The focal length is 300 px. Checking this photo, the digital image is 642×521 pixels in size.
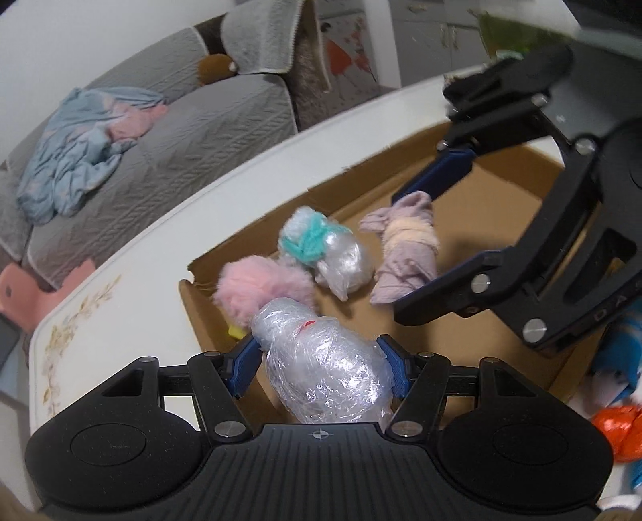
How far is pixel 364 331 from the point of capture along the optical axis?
20.1 centimetres

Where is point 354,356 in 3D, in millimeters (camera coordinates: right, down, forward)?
(14, 35, 121)

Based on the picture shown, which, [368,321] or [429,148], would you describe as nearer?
[368,321]

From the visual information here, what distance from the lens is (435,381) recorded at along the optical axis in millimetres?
84

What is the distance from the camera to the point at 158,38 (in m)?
1.008

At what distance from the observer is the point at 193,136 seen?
87.9 centimetres

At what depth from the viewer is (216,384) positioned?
84 mm

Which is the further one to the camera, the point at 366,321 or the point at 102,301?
the point at 102,301

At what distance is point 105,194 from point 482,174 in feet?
3.363

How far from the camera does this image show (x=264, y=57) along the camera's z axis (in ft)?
2.889

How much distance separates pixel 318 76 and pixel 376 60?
596mm

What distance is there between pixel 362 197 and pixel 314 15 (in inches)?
42.23

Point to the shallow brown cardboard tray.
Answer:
[502, 353]

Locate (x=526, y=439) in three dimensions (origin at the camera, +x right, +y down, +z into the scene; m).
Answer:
(0.046, 0.037, 0.047)

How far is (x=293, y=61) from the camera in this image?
94.2cm

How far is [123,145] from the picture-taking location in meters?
0.876

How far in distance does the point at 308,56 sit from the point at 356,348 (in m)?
1.234
